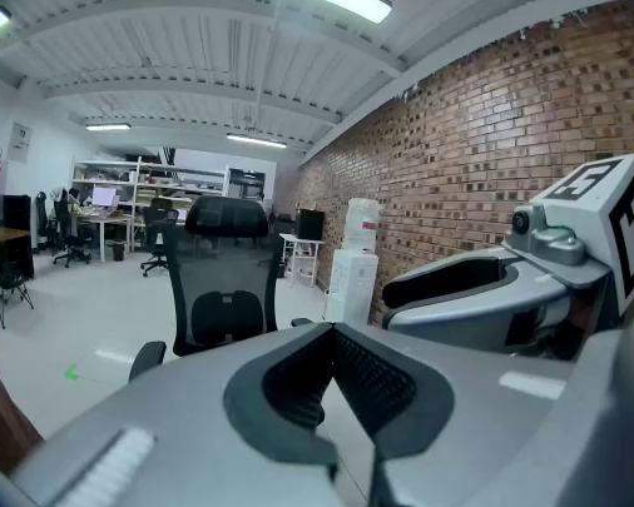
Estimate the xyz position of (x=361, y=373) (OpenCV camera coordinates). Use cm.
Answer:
(2.1, 6.1, 8.6)

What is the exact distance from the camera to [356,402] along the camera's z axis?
0.091 metres

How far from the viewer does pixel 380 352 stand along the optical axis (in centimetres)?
7.6

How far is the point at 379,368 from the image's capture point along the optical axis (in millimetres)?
74

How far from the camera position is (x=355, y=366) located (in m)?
0.090

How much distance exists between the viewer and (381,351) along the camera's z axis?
0.077m

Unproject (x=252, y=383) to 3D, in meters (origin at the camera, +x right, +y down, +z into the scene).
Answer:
(-0.022, 0.045, 0.058)

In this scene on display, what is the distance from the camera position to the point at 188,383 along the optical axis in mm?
51

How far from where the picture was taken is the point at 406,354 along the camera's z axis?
0.069 meters

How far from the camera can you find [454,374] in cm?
5.2

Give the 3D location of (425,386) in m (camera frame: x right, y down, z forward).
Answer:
(0.035, 0.045, 0.051)

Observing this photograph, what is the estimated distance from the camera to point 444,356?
6.3 cm
